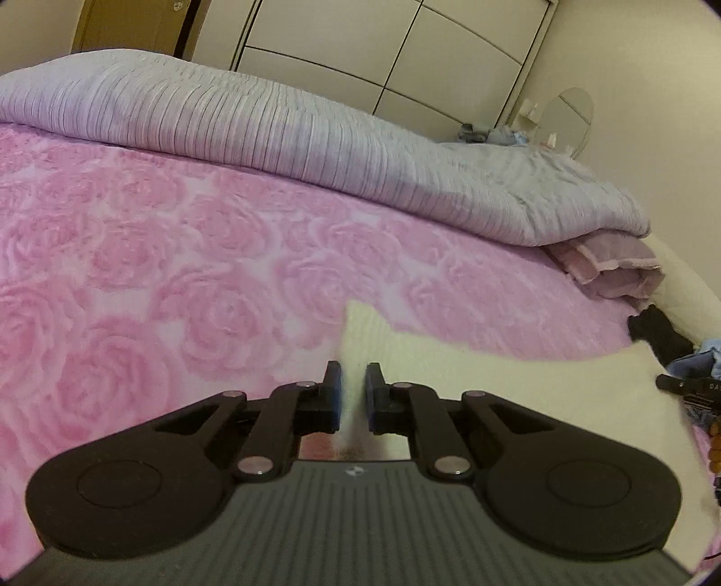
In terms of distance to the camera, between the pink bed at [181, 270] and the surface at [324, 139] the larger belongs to the surface at [324, 139].
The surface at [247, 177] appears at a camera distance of 493 mm.
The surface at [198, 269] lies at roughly 298 mm from the camera.
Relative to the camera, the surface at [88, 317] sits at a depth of 200 mm.
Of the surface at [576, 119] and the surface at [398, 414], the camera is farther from the surface at [576, 119].
